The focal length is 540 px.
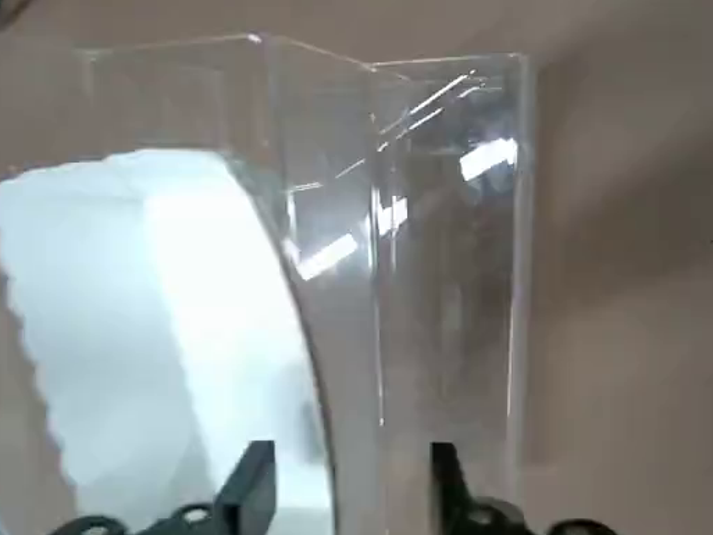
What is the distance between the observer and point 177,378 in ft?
0.603

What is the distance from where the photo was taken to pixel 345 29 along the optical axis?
30.5cm

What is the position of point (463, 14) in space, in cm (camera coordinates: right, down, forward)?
(5.5, -13.0, 28.0)

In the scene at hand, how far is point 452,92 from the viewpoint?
0.287m

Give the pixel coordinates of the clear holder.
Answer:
(463, 175)

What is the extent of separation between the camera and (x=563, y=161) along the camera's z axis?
278 mm

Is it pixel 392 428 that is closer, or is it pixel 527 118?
pixel 527 118

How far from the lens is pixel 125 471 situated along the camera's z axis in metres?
0.217

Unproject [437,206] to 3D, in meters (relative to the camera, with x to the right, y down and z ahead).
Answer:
(0.045, -0.034, 0.302)

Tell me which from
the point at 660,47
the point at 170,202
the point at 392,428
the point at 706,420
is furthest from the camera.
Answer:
the point at 392,428

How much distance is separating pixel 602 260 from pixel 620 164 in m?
0.050

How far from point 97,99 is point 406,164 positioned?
0.737 ft

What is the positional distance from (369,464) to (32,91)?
0.355 meters

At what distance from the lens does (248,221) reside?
15.2 cm

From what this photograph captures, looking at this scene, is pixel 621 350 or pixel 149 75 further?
pixel 149 75

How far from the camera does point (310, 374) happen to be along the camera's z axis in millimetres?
180

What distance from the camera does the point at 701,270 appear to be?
26.5 cm

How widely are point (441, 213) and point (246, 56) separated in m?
0.150
